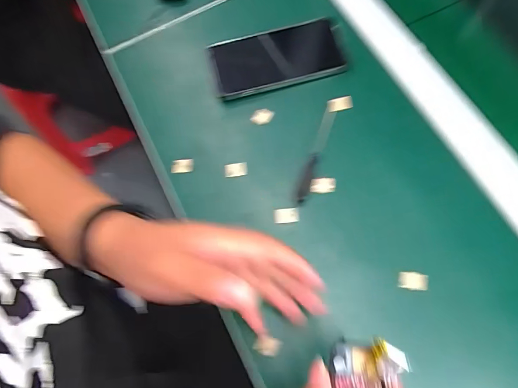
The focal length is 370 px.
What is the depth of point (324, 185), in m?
0.397
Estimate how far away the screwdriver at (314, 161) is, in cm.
40.7
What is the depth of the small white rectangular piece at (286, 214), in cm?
39.5
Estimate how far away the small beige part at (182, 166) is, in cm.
42.2
